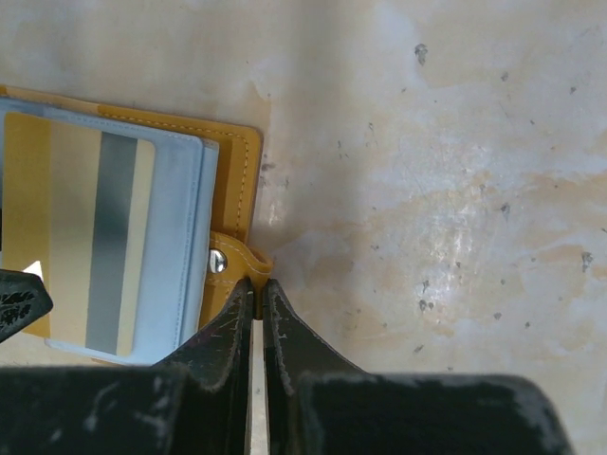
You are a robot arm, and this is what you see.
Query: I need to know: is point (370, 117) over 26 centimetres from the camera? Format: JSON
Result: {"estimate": false}
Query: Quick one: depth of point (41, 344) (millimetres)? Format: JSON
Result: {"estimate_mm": 175}
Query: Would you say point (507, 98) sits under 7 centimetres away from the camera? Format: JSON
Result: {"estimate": false}
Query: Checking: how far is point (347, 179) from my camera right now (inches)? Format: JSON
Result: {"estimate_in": 5.5}
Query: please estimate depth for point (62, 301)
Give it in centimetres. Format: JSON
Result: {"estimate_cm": 14.9}
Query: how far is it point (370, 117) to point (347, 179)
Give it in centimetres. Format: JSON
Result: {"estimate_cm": 2.1}
